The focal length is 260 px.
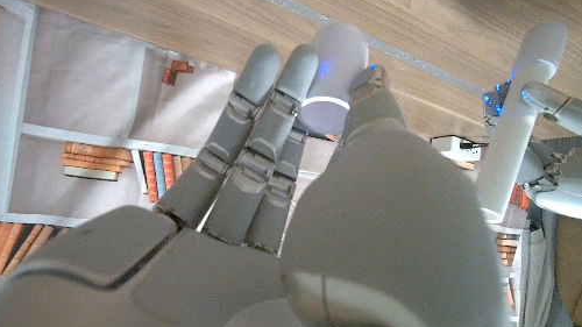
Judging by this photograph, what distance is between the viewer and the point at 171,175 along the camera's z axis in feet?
1.810

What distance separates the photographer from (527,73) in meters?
0.262

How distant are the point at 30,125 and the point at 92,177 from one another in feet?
0.431

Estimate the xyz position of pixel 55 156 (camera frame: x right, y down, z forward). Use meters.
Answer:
(-0.456, -0.011, 0.479)

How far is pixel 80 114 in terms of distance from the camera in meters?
0.494

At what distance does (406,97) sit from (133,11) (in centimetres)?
55.3

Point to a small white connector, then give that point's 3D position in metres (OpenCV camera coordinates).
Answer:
(334,62), at (0.021, -0.045, 0.131)

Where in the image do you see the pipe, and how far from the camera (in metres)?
(516,119), 0.250 metres

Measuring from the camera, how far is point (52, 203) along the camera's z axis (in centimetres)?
47.6

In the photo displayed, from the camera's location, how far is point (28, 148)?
46.2 centimetres

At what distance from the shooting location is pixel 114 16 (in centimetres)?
45.4

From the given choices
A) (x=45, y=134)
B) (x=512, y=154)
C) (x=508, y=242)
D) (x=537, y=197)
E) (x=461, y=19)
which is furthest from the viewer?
(x=508, y=242)

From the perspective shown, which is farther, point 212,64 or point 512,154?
point 212,64

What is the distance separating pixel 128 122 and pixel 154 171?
0.103 metres

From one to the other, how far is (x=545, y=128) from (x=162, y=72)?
2.938ft

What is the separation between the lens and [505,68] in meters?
0.452

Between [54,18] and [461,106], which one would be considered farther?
[461,106]

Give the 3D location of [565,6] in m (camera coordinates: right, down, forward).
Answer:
(0.310, -0.163, 0.326)

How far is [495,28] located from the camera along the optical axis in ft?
1.220
